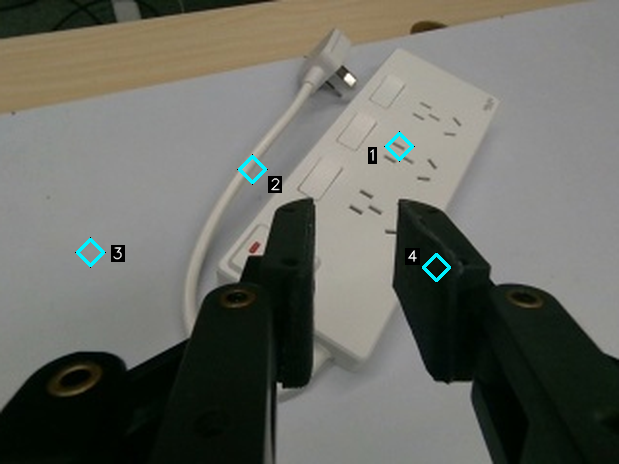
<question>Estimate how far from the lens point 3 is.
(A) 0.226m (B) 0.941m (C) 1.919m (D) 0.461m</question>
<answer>(A) 0.226m</answer>
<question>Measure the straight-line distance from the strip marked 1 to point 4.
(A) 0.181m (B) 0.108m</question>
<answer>(A) 0.181m</answer>
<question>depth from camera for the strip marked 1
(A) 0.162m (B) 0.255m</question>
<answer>(B) 0.255m</answer>
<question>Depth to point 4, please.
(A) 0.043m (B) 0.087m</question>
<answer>(B) 0.087m</answer>
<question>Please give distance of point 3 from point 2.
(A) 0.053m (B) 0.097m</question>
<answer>(B) 0.097m</answer>
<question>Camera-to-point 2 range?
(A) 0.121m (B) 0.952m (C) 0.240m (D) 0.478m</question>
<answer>(C) 0.240m</answer>
